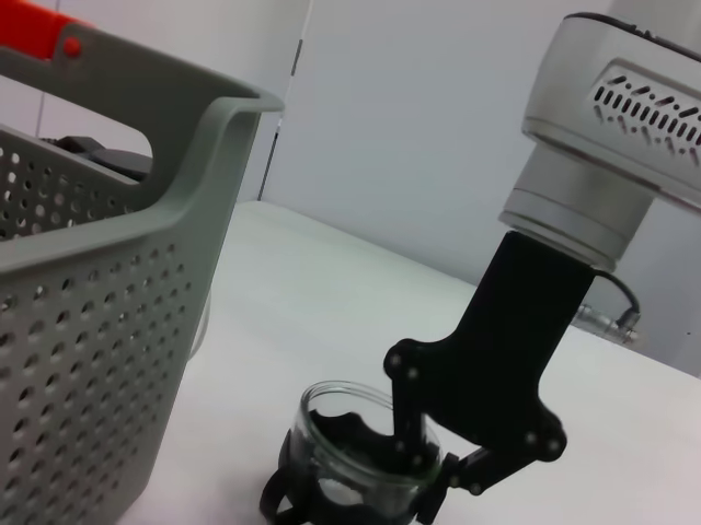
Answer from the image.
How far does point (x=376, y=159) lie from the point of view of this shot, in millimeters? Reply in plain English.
Point (x=376, y=159) lies at roughly 808 mm from the camera.
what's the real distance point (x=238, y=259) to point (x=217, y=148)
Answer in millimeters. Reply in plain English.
distance from point (x=238, y=259) to point (x=217, y=148) is roughly 423 mm
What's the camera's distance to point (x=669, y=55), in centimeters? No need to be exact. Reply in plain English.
From the lens, point (x=669, y=55) is about 24 cm away.
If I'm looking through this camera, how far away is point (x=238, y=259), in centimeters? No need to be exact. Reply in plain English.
Point (x=238, y=259) lies at roughly 63 cm from the camera.
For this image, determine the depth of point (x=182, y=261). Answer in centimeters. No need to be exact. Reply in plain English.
The estimated depth of point (x=182, y=261) from the camera is 24 cm.
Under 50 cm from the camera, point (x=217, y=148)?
yes
